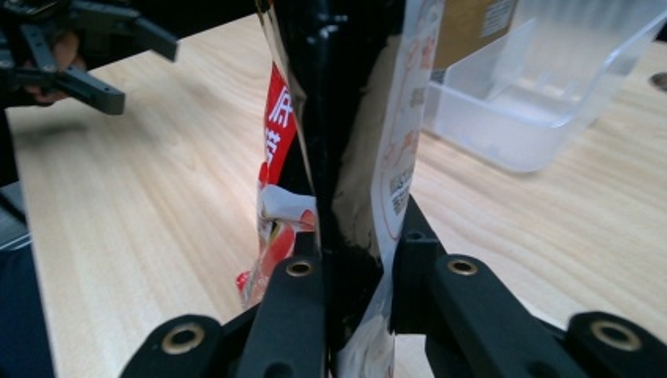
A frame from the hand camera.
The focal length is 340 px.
**Question:** Is the distance from the camera to the bin at column 543, row 87 smaller than the distance from the camera to the spot at pixel column 611, row 158?
**Answer:** no

**Question:** Compute the depth of the glossy bag at column 346, row 118 in camera coordinates.
**Answer:** about 4.9 centimetres

**Question:** Is the separation between the spot at pixel column 254, row 54 and the camera under 20 centimetres?
**Answer:** no

**Question:** What's the camera depth reading for the spot at pixel column 25, row 38?
**Answer:** about 25.1 centimetres

**Question:** For my depth test, please say which of the spot at pixel column 617, row 62 and the spot at pixel column 420, row 322 is the farther object.
**Answer:** the spot at pixel column 617, row 62

**Question:** Find the depth of the spot at pixel column 578, row 70.
**Answer:** about 29.5 centimetres

